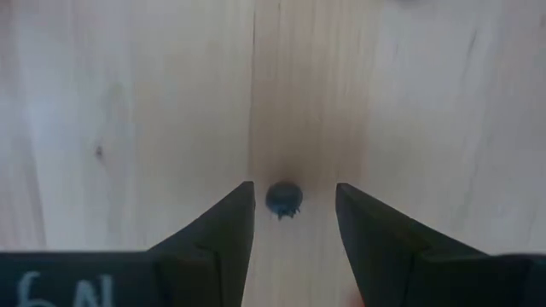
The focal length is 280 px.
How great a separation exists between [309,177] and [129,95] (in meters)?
0.082

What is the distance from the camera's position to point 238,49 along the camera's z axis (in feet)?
0.353

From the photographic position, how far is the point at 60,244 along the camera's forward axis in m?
0.129

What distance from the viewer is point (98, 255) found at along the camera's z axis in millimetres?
35

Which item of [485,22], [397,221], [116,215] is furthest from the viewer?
[116,215]

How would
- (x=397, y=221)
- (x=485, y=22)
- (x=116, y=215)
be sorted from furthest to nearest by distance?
(x=116, y=215) > (x=485, y=22) > (x=397, y=221)

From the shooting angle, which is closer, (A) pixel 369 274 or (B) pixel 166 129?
(A) pixel 369 274

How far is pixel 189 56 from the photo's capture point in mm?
109

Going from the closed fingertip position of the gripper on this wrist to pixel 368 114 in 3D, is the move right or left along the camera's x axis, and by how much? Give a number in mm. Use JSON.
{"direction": "right", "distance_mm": 28}

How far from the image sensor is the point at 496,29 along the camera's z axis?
0.102m

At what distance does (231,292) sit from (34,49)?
12.3 centimetres

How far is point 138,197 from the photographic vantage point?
0.122 metres

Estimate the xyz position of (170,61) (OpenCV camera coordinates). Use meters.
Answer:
(-0.041, -0.036, 0.110)

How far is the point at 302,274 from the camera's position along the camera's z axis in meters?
0.126

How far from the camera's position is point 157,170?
0.391 ft

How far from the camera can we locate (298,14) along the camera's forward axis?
0.104 m

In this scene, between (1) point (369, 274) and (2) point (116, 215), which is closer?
(1) point (369, 274)

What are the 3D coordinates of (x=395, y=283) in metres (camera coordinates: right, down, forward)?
(0.029, 0.031, 0.064)

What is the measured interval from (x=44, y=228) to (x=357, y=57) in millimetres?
158

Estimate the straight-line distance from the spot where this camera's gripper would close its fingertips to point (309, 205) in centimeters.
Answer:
1.2

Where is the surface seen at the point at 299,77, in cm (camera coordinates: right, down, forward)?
(1.0, -3.0, 10.9)

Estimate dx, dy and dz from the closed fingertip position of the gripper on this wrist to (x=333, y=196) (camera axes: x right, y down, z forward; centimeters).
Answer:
(1.5, 0.0, 0.9)

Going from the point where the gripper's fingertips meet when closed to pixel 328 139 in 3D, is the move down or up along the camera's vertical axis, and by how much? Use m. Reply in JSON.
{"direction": "up", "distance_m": 0.024}

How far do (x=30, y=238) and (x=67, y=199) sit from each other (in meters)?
0.029

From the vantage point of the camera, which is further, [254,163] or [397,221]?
[254,163]

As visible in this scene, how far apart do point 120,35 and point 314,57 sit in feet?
0.252

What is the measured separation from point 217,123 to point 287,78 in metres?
0.034
